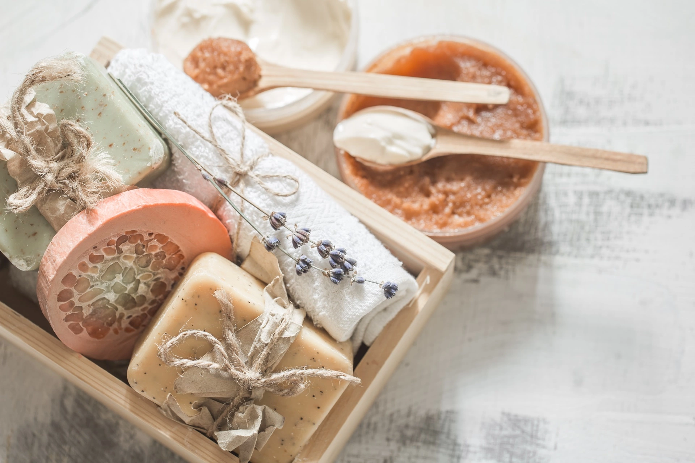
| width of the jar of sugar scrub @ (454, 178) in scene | 3.7 in. |
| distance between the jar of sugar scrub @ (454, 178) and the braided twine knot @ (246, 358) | 5.2 in. |
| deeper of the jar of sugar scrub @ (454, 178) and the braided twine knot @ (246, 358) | The jar of sugar scrub. |
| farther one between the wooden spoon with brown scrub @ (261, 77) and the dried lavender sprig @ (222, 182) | The wooden spoon with brown scrub. |
